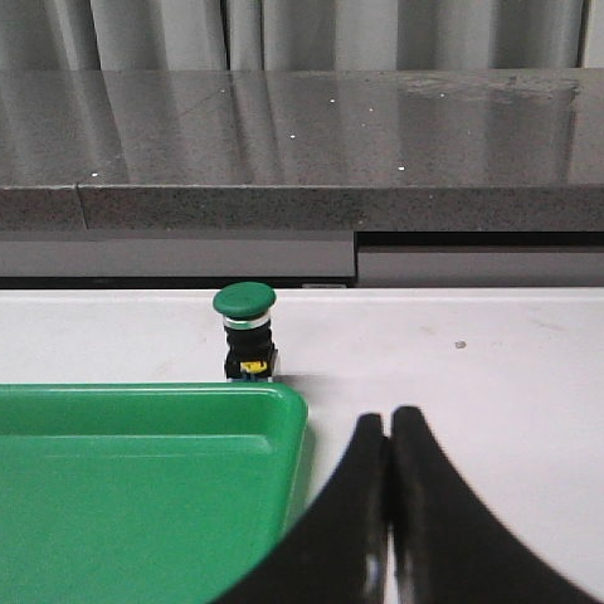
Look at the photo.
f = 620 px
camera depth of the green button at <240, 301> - 0.381 m
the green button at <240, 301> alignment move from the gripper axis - 0.092 m left, then 0.071 m down
